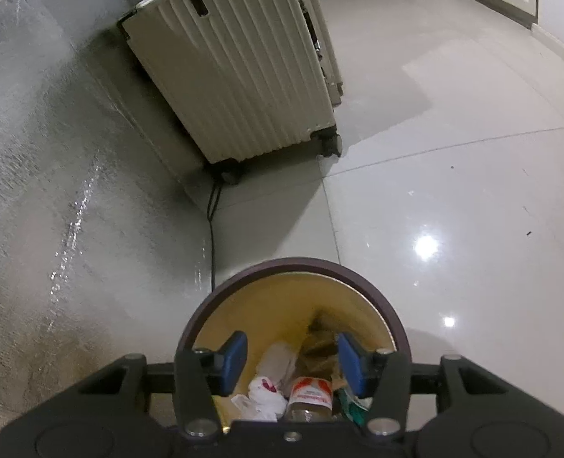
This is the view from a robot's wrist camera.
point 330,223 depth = 27 inches.
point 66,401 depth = 2 inches.
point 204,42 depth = 21 inches.
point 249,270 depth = 14 inches.
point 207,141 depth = 29 inches.
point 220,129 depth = 28 inches.
